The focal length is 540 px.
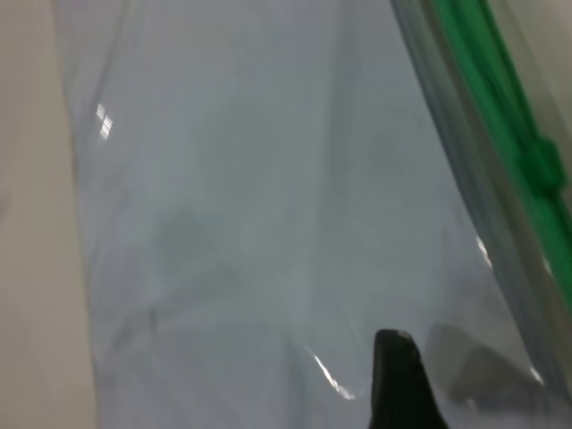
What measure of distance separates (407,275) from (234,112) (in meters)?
0.10

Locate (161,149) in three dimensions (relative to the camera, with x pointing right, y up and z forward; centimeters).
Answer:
(-5.6, 3.3, 25.5)

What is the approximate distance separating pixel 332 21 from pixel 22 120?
24.9 cm

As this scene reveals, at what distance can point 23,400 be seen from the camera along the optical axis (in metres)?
0.33

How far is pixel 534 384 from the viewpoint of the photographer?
0.15 metres

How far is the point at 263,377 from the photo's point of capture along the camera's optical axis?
0.20 metres

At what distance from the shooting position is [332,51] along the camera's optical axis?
192 millimetres

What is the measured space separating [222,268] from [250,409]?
0.06 meters

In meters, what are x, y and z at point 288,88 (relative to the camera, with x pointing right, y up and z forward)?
(0.003, 0.049, 0.204)

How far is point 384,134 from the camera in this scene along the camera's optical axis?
0.17 metres

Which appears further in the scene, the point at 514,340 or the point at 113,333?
the point at 113,333

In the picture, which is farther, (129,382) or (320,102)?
(129,382)

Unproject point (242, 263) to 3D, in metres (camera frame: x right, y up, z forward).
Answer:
(-0.015, -0.017, 0.212)

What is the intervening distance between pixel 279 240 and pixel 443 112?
0.07 meters

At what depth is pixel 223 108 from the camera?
0.23 metres

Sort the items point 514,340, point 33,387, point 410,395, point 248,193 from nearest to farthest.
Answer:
point 410,395
point 514,340
point 248,193
point 33,387

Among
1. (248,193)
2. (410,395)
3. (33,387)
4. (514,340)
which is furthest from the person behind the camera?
(33,387)

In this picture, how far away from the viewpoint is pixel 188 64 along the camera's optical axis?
0.808 ft

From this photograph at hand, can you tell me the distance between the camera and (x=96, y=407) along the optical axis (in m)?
0.27

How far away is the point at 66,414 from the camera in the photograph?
0.956 ft

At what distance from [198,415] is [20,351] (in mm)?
167

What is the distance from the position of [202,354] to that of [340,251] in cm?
8.3

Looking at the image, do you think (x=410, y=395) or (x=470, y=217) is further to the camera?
(x=470, y=217)
